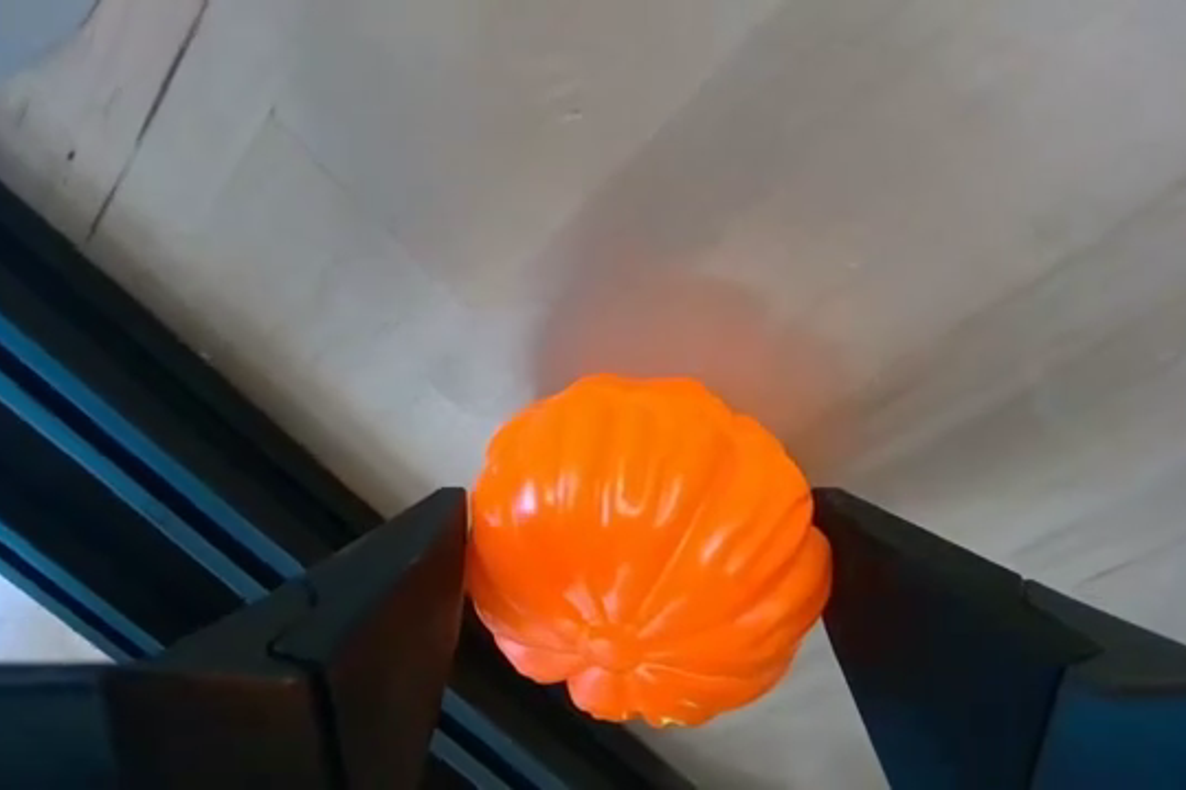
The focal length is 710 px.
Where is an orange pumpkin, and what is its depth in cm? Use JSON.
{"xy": [649, 580], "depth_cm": 8.3}
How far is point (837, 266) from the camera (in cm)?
9.1
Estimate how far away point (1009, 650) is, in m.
0.064
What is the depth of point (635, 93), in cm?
8.8
